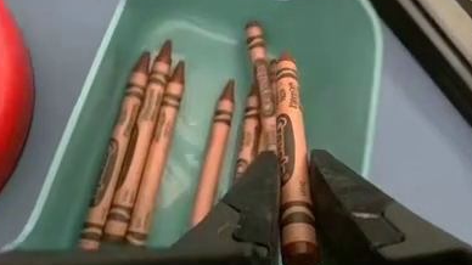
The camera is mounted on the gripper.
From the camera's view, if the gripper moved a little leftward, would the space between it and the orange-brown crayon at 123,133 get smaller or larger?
smaller

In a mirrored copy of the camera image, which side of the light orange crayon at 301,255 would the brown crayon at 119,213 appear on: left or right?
right

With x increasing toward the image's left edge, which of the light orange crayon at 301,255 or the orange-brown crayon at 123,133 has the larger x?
the orange-brown crayon

